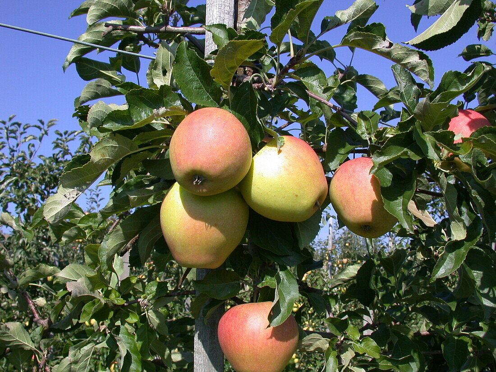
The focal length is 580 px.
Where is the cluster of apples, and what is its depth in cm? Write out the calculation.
Location: (217, 177)
Opposite edges: (160, 216), (313, 152)
Span in the image = √((313 - 160)² + (216 - 152)²) = 166 px
Physical span ≈ 14.5 cm
Distance from the camera = focal length · physical span / span in the image = 580 · 14.5 / 166 = 50.7 cm
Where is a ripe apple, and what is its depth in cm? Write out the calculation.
Location: (209, 152)
Opposite edges: (199, 194), (221, 109)
Span in the image = √((221 - 199)² + (194 - 109)²) = 88 px
Physical span ≈ 7.3 cm
Distance from the camera = focal length · physical span / span in the image = 580 · 7.3 / 88 = 48.1 cm
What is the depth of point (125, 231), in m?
0.574
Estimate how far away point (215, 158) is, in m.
0.475
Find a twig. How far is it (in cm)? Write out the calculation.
Location: (152, 29)
Opposite edges: (102, 33), (204, 30)
Span in the image = √((204 - 102)² + (33 - 30)²) = 102 px
Physical span ≈ 11.9 cm
Distance from the camera = focal length · physical span / span in the image = 580 · 11.9 / 102 = 67.7 cm
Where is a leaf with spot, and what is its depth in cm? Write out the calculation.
Location: (390, 51)
Opposite edges: (350, 31), (433, 71)
Span in the image = √((433 - 350)² + (71 - 31)²) = 92 px
Physical span ≈ 8.4 cm
Distance from the camera = focal length · physical span / span in the image = 580 · 8.4 / 92 = 53.0 cm
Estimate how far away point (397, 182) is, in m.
0.511
